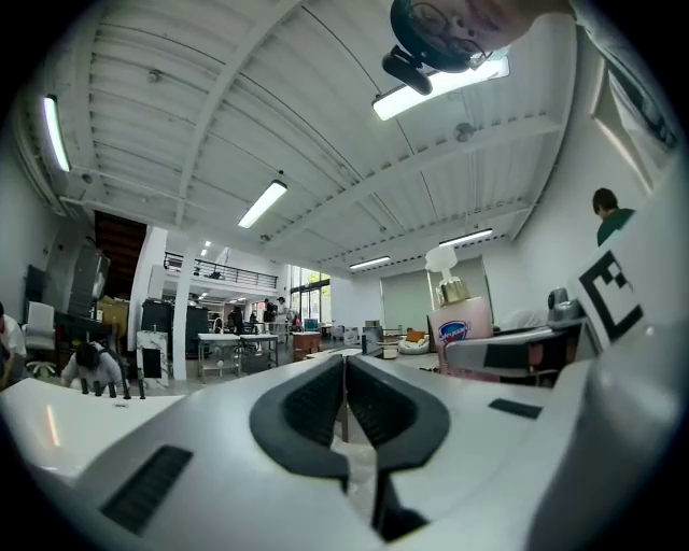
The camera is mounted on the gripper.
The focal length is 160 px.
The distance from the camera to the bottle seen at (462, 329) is 0.5 feet.
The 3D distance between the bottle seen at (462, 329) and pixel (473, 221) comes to 12.4 feet.
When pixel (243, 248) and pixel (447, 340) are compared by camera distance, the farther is pixel (243, 248).
